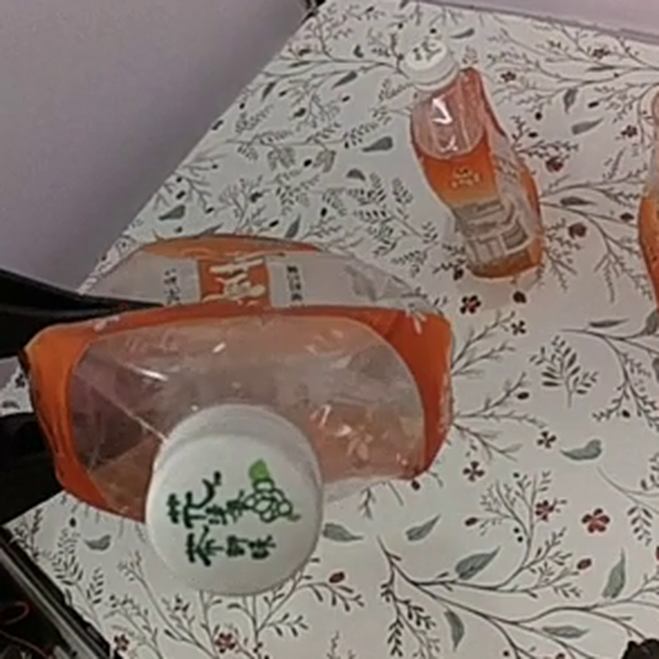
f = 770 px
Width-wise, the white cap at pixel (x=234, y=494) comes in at 0.028 m.
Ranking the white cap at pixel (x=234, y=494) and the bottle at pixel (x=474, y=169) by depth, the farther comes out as the bottle.
